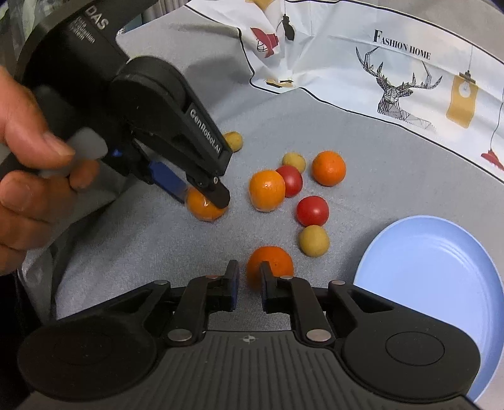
Sorting by position in the frame with the lowest in the image listed first, which of the small orange at column 328, row 165 or the yellow-green fruit at column 314, row 239 comes first?
the yellow-green fruit

Which way should the blue plate at column 424, row 264 be pushed to move it toward the nearest side edge of the photo, left or right?
right

Going from the bottom of the image toward the top, which do you get to later: the small orange at column 328, row 165 or the yellow-green fruit at column 314, row 239?
the small orange

If the small orange at column 328, row 165 were slid straight up to the top edge of the photo, would it still be in the right half?
yes

